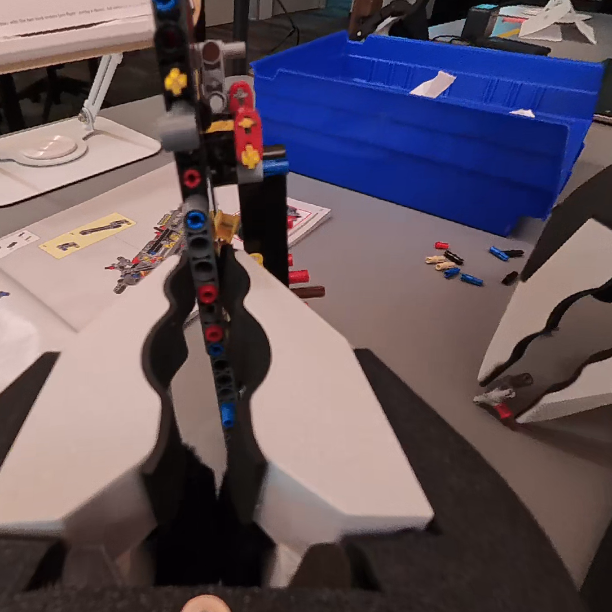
Estimate how far from the lens the spot at <90, 489> is.
A) 0.031m
B) 0.253m
C) 0.062m
D) 0.126m
Answer: C
Estimate how far from the lens the spot at <211, 50> is.
A) 0.507m
B) 0.111m
C) 0.238m
Answer: B
Estimate how far from the lens the spot at <436, 395> is.
A) 0.445m
B) 0.125m
C) 0.191m
D) 0.291m
Answer: D
Estimate how far from the lens the spot at <263, 232> is.
A) 0.143m
B) 0.066m
Answer: A
